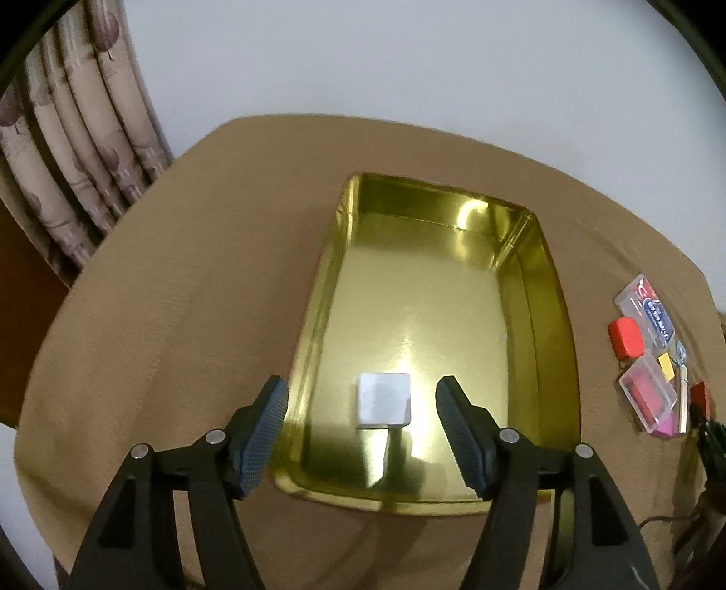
I'm about to grab the white cube. How wide is it? Answer in millimeters. -> 27 mm
